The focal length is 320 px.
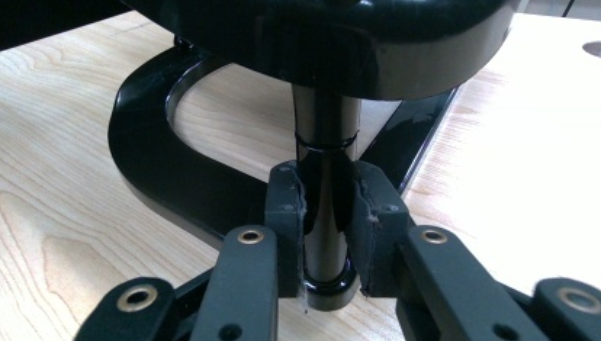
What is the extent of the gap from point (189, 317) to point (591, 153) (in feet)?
0.766

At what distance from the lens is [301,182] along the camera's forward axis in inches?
3.46

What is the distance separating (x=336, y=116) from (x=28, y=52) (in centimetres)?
42.5

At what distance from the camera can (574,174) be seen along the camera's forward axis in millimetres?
174

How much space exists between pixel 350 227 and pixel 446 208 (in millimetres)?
91

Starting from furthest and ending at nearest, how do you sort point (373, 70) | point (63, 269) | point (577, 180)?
point (577, 180), point (63, 269), point (373, 70)

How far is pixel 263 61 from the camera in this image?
0.058 metres

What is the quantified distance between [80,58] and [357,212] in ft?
1.199

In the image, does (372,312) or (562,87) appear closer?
(372,312)

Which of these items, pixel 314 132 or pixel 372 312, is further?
pixel 372 312

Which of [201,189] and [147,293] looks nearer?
[147,293]

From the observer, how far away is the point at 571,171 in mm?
175

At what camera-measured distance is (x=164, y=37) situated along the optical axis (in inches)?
14.18

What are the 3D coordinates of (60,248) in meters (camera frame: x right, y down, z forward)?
(-0.116, 0.038, 0.150)

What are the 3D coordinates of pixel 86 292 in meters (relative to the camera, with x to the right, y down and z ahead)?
(-0.092, 0.052, 0.133)

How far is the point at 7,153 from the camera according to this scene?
0.686 feet

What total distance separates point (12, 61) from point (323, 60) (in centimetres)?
41.9

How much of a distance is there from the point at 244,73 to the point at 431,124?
0.168 m

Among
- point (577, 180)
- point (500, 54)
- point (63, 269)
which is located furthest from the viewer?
point (500, 54)

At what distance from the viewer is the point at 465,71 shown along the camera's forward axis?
0.199 ft

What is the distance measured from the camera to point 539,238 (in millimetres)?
144

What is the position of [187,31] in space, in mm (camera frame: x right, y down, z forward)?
(-21, -27, 60)

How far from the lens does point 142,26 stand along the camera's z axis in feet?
1.285
